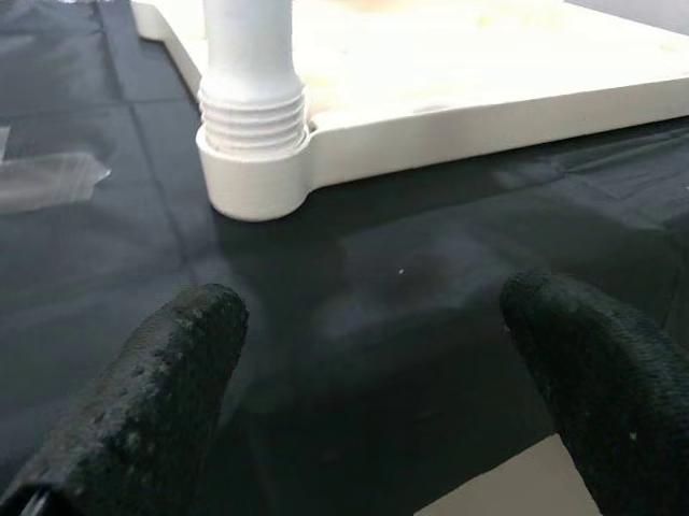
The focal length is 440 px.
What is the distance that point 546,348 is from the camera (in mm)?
84

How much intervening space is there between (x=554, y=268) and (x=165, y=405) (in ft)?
0.65

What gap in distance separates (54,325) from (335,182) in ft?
0.48

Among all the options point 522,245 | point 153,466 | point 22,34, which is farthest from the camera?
point 22,34

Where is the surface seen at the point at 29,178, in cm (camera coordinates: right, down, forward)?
(-17.3, -4.5, 23.7)

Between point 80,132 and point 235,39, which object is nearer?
point 235,39

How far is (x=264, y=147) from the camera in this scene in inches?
7.62

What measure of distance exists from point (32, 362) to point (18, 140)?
7.21 inches

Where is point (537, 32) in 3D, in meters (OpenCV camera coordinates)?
(0.209, -0.251, 0.475)

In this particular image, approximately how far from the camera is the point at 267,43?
0.17 meters

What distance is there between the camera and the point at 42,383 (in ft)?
0.49

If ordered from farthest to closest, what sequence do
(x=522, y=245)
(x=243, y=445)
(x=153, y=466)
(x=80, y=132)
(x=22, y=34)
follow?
(x=22, y=34) > (x=80, y=132) > (x=522, y=245) > (x=243, y=445) > (x=153, y=466)

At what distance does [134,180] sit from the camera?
9.56 inches

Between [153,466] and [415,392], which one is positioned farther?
[415,392]

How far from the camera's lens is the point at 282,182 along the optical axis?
0.21 meters

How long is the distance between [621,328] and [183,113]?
1.025 ft

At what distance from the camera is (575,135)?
0.31 meters

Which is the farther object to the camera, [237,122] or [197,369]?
[237,122]

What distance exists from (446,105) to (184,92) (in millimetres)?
208

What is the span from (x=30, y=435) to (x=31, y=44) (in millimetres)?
408

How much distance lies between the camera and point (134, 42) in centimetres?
41.8

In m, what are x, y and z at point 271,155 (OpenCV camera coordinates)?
(-0.034, -0.048, 0.197)

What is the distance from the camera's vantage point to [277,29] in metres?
0.17
